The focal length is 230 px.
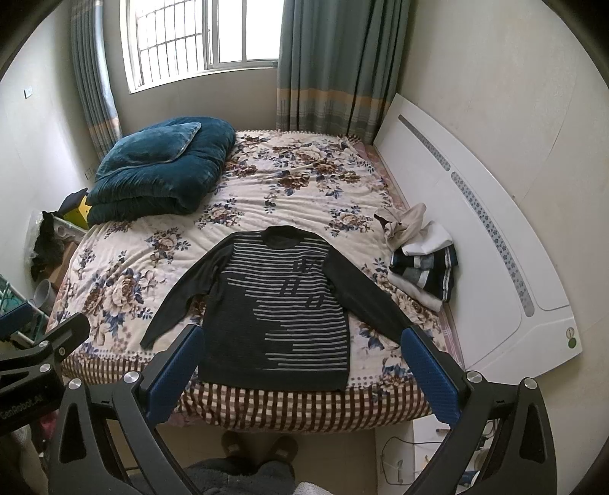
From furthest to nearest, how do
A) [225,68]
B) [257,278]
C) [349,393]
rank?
[225,68], [257,278], [349,393]

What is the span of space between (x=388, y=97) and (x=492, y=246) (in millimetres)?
1442

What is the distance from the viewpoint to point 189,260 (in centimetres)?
89.2

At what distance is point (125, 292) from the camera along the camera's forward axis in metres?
0.764

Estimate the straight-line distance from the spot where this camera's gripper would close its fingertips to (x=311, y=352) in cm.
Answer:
63.7

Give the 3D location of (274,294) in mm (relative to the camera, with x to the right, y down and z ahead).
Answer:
(-99, 125, 829)

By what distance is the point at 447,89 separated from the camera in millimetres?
834

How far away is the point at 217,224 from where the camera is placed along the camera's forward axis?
101.8 cm

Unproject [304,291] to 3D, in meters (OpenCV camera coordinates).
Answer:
(0.009, 0.115, 0.842)

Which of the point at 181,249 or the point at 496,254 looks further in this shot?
the point at 181,249

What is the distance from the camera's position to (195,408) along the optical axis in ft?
1.844

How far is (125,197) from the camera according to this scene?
0.935 meters

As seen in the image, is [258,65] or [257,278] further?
[258,65]

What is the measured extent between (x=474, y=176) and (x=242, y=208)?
1.083 metres

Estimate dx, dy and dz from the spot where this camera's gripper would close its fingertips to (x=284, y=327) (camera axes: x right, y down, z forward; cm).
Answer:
(-5.9, 19.0, 62.7)

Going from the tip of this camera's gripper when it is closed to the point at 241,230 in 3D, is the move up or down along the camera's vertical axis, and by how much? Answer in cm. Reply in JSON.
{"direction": "up", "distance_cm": 16.7}

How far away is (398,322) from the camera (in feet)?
2.555

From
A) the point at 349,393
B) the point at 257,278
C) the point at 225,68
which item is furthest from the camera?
the point at 225,68

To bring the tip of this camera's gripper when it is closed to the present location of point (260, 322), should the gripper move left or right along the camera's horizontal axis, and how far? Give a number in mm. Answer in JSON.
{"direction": "left", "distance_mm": 143}

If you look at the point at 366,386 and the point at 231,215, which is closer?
the point at 366,386

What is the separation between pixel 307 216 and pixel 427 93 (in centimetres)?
112.3

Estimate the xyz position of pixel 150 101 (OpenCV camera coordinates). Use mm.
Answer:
(-1386, -1440, 1418)

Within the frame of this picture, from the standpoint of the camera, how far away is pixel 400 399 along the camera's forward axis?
62.1 cm

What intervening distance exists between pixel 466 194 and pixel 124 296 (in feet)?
4.973

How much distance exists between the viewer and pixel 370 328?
30.58 inches

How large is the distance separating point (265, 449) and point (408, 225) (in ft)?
4.158

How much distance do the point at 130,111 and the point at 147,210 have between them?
1486mm
